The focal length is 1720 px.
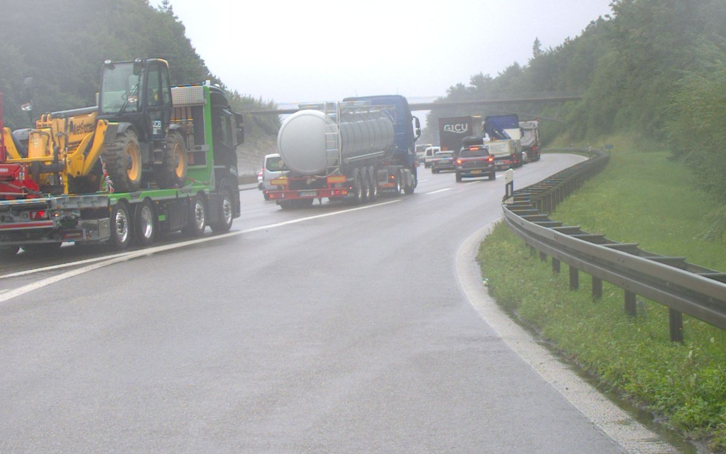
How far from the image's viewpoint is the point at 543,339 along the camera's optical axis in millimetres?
15254

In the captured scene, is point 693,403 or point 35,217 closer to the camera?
point 693,403

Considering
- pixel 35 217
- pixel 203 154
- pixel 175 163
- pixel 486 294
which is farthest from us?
pixel 203 154

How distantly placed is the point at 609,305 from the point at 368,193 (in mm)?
35814

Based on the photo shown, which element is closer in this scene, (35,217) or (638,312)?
(638,312)

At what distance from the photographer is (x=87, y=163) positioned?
31.2m

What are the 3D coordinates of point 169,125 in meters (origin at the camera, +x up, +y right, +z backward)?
(1.95, -3.75, -33.23)

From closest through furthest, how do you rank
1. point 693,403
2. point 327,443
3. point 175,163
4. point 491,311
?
point 327,443
point 693,403
point 491,311
point 175,163

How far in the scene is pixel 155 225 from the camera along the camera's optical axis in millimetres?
32488

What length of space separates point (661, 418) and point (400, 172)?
157 feet

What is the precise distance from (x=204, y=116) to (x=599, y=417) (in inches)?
1041

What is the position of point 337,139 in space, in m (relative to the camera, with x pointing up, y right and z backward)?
(2.63, -0.78, -51.97)

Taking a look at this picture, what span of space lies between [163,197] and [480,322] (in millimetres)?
16219

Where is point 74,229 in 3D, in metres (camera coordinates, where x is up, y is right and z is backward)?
(-0.05, -4.94, -29.39)

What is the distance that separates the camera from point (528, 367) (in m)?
13.0

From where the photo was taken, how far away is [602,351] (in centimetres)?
1293

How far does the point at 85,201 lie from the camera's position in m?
28.8

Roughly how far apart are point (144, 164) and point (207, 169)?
4405mm

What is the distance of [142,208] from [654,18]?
37.2 m

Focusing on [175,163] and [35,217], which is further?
[175,163]

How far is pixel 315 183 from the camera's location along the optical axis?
177 ft

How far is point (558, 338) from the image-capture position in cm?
1501

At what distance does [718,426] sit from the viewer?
9709mm
